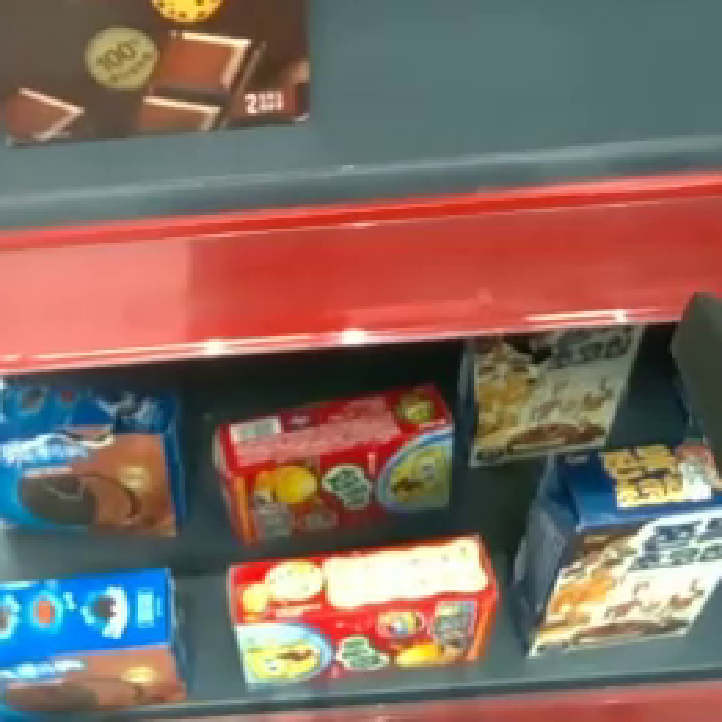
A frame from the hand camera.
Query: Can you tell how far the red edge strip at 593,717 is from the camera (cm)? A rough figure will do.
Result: About 51 cm
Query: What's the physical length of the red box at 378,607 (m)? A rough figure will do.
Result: About 0.14 m
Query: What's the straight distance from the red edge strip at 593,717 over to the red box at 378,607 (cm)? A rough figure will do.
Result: About 16 cm
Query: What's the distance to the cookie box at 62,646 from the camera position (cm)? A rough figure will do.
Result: About 46 cm
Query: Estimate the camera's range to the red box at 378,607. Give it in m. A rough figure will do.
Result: About 0.47 m
